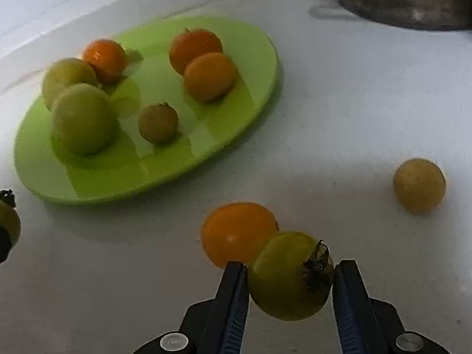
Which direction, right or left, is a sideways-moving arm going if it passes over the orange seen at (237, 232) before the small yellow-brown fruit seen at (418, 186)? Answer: right
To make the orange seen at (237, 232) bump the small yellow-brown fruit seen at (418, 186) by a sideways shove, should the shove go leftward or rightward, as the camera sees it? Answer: rightward
